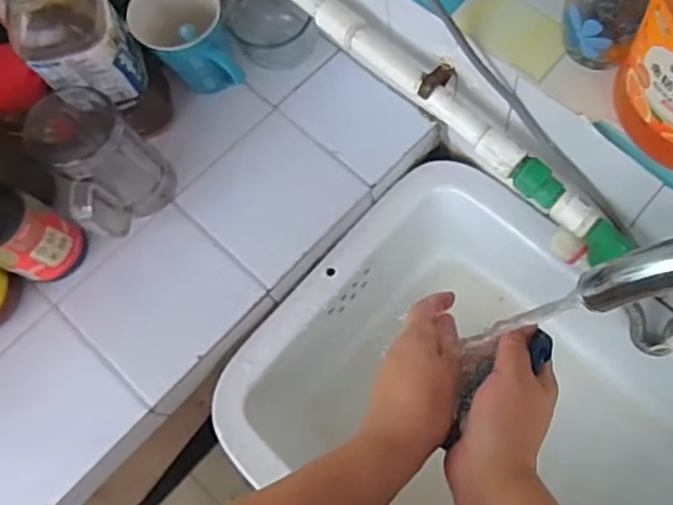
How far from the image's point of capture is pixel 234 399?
0.676 meters

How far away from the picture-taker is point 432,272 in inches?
34.21

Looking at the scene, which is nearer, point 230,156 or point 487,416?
point 487,416

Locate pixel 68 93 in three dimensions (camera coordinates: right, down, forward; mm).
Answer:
(-236, -148, 627)

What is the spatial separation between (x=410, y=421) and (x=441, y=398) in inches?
1.11

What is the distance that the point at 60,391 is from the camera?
67.8 centimetres

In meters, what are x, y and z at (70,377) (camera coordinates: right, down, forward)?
(-0.245, 0.118, 0.679)

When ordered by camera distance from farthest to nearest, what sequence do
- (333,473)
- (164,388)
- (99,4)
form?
1. (164,388)
2. (99,4)
3. (333,473)

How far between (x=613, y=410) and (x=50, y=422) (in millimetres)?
674

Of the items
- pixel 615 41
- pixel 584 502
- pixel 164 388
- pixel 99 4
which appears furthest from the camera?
pixel 584 502

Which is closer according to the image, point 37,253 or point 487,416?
point 487,416

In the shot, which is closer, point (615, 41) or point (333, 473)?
point (333, 473)

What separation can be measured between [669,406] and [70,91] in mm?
771

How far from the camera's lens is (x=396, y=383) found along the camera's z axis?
417mm

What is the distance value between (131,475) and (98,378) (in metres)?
0.405

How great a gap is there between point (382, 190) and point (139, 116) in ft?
0.900

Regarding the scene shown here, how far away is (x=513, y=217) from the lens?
2.271ft

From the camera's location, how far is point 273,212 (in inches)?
27.63

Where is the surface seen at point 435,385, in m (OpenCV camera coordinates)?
(0.067, 0.086, 0.410)

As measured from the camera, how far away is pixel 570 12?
17.14 inches

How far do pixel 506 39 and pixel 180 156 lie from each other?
0.388 meters

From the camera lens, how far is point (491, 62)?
508mm

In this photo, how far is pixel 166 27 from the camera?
677 millimetres
